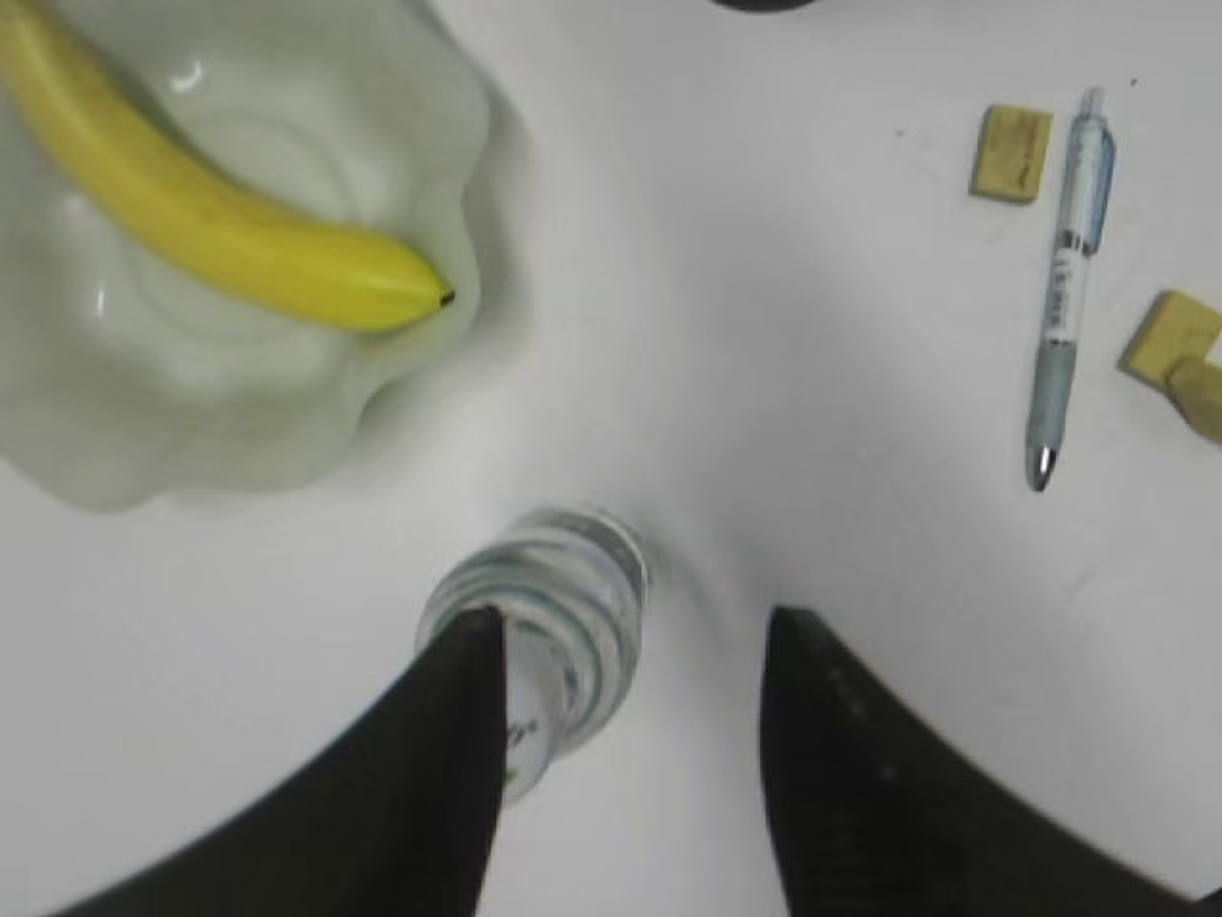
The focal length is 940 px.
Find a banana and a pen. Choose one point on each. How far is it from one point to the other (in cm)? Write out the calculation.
Banana: pixel (231, 230), depth ≈ 31.4 cm
Pen: pixel (1064, 287), depth ≈ 33.8 cm
Offset in the image plane ≈ 28.8 cm
Depth offset = 33.8 - 31.4 = 2.4 cm
Straight-line distance = √(offset in the image plane² + depth offset²) = √(28.8² + 2.4²) = 28.9 cm
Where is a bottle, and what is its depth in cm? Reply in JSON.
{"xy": [545, 619], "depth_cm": 21.5}
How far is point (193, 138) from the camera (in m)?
0.354
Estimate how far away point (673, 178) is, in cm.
34.7
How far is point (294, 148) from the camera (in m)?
0.354
